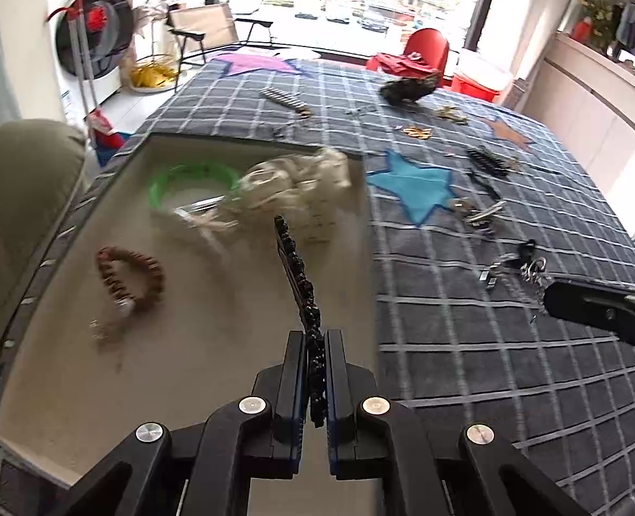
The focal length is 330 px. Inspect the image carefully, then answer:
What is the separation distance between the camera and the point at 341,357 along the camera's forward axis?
10.2 cm

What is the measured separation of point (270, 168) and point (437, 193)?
0.177 m

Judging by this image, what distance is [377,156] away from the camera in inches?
14.18

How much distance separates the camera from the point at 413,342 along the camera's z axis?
0.215 m

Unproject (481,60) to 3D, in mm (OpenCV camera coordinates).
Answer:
(1027, -1229, 1639)

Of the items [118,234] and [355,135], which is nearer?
[118,234]

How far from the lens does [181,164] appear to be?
0.283 metres

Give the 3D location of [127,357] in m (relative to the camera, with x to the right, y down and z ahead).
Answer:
(-0.115, 0.061, 0.173)

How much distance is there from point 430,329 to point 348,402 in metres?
0.159

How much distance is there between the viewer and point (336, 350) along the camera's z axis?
0.105 meters

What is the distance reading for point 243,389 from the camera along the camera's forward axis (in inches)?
6.96

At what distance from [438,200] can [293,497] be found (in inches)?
11.55

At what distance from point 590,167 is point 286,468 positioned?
1983 mm

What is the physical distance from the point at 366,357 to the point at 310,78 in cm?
48.8

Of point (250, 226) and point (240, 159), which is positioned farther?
point (240, 159)

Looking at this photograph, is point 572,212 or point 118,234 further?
point 572,212

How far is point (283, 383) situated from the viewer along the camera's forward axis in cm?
9.1

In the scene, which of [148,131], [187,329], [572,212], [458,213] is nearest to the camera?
[187,329]

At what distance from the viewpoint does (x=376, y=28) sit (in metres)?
1.792

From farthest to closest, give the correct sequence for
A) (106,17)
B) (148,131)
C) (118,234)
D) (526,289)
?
(106,17)
(148,131)
(526,289)
(118,234)

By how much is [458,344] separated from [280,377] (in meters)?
0.168

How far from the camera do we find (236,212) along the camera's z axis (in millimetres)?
228

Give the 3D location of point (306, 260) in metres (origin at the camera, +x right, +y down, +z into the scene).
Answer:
(-0.008, 0.002, 0.244)
